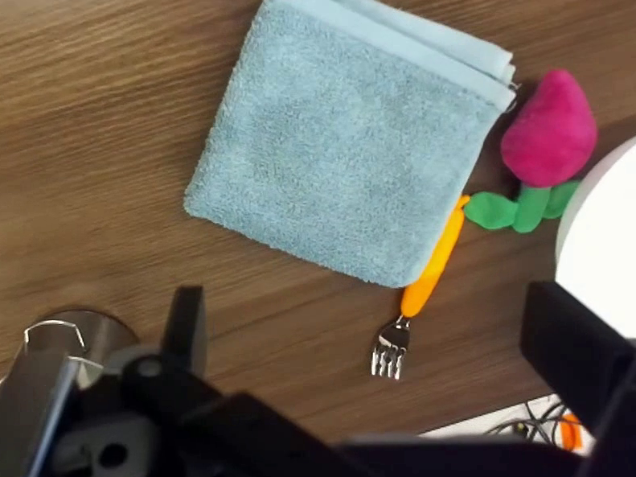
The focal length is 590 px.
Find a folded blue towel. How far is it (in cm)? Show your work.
Location: (349, 137)
Endpoints: (303, 258), (402, 11)
Apparent span = √((402 − 303)² + (258 − 11)²) = 266 px
True span ≈ 16.5 cm
Depth = focal length × true span ÷ apparent span = 590 × 16.5 ÷ 266 = 36.6 cm
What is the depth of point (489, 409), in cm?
49.4
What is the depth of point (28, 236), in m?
0.399
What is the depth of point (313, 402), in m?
0.475
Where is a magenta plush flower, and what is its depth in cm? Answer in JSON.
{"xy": [547, 149], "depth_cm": 35.3}
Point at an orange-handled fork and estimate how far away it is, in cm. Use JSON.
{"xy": [424, 285], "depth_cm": 43.1}
